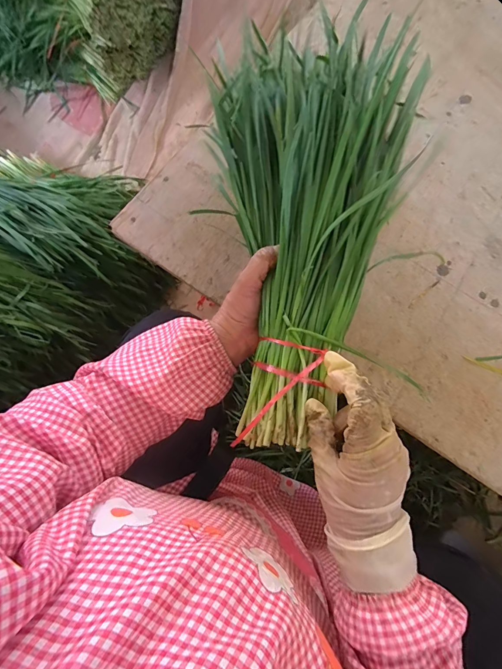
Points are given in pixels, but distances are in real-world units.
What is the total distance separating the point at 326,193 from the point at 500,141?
0.461m

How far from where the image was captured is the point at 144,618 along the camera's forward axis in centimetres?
16.7

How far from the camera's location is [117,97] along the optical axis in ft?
3.233

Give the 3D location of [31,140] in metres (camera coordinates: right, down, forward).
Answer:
(-0.619, -0.549, 0.954)

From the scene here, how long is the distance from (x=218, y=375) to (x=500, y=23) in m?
0.813

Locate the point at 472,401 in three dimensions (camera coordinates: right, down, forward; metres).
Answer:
(0.280, 0.084, 0.411)

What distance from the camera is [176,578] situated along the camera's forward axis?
0.185 metres

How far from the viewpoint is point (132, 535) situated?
214 mm

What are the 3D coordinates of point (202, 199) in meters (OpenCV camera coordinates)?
(-0.069, -0.195, 0.479)

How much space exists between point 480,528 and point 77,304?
3.166 feet

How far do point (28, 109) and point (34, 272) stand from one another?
70.9 centimetres

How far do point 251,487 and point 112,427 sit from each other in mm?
242

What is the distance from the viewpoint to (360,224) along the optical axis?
0.276 m

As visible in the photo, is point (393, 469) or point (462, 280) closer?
point (393, 469)

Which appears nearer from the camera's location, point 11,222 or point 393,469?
point 393,469

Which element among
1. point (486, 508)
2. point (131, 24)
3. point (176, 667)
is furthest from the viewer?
point (131, 24)

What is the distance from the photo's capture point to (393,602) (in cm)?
22.5

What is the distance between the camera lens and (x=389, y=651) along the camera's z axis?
8.36 inches

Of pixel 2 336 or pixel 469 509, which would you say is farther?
pixel 469 509

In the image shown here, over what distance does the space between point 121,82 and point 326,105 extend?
979mm

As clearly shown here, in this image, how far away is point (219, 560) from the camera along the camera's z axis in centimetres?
20.6

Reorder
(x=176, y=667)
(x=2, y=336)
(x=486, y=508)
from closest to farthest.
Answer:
1. (x=176, y=667)
2. (x=2, y=336)
3. (x=486, y=508)

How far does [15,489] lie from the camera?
211 millimetres
